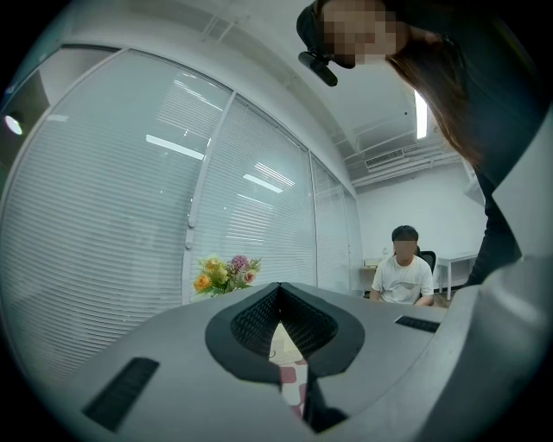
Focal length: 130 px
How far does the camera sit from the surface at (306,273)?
108.4 cm.
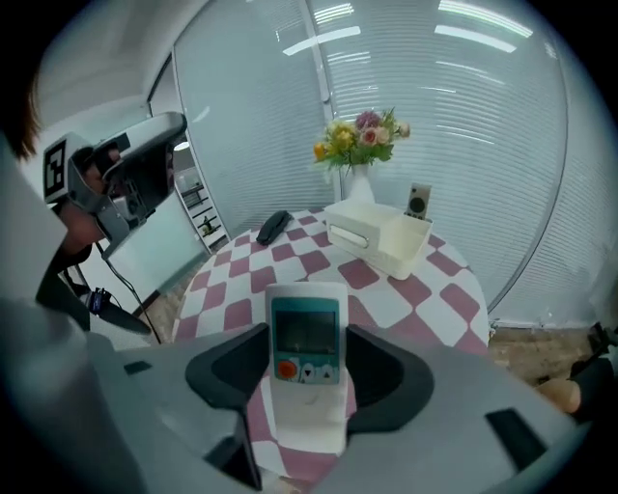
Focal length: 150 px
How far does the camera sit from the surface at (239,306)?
29.1 cm.
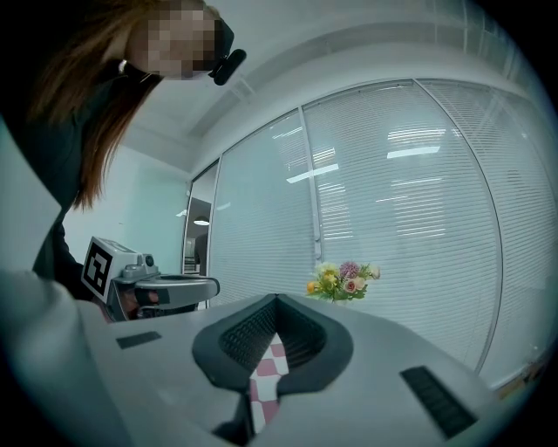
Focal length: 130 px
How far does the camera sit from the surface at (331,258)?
64.7 cm.
